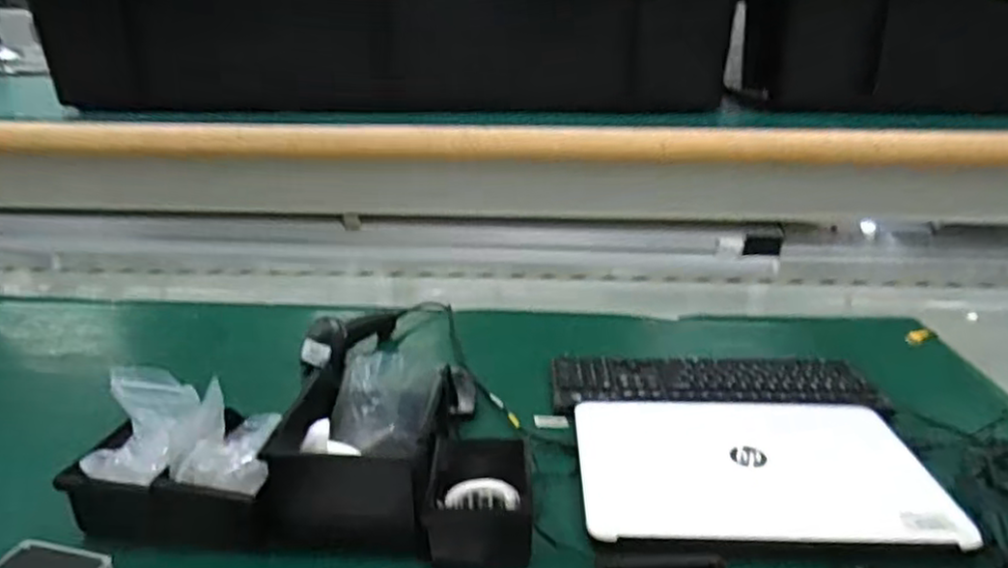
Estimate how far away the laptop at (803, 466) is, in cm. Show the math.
Edges: (582, 507), (969, 517)
Real size: about 43.6 cm
Apparent size = sqrt((969 - 582)^2 + (517 - 507)^2) = 387 px
Focal length: about 700 px
Depth = focal length * real size / apparent size = 700 * 43.6 / 387 = 78.9 cm
